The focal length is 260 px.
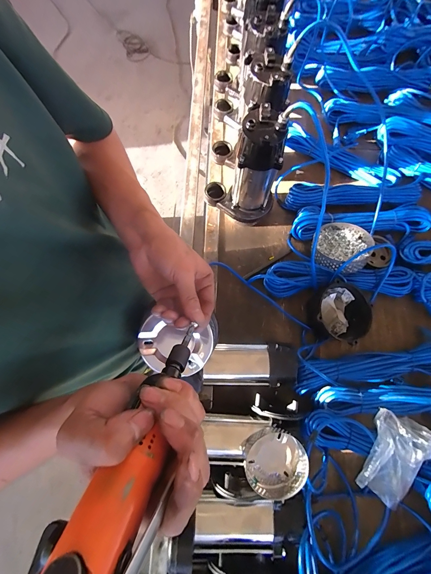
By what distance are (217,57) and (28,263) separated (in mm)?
1066

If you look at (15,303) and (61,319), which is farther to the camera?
(61,319)

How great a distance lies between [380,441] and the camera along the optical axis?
19.44 inches

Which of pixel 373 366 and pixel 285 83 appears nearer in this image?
pixel 285 83

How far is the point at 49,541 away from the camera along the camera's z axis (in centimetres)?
13.4

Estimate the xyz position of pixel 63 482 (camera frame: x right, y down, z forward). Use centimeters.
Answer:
(-77.7, 100.2, 132.0)

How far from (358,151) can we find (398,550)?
0.98 m

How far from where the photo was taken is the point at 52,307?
26.1cm

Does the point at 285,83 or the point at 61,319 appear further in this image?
the point at 285,83

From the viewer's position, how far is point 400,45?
878 mm

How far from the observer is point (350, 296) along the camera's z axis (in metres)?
0.60

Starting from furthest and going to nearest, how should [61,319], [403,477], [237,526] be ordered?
[403,477] > [237,526] > [61,319]

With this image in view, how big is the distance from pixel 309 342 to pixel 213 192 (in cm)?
44.8

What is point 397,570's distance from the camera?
18.43 inches

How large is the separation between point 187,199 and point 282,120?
13.54 inches

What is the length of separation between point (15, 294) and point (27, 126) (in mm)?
148

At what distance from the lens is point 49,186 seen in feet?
0.84

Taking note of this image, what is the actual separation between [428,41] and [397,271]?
2.863 ft

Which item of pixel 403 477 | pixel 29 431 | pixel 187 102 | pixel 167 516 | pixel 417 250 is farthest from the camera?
pixel 187 102

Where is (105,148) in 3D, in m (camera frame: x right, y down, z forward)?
(-0.142, -0.179, 0.332)

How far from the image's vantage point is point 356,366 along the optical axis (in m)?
0.57

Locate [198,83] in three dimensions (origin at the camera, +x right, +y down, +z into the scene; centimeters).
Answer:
(-5.7, -69.0, 87.3)

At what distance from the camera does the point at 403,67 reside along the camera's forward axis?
883mm
